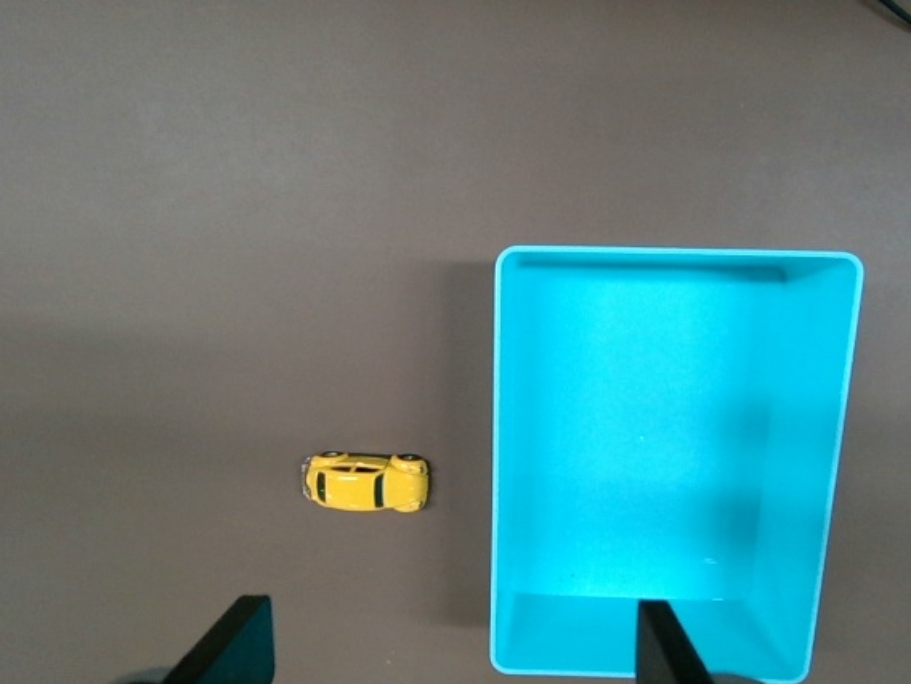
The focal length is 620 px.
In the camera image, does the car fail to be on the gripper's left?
no

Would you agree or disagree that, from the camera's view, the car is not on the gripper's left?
disagree

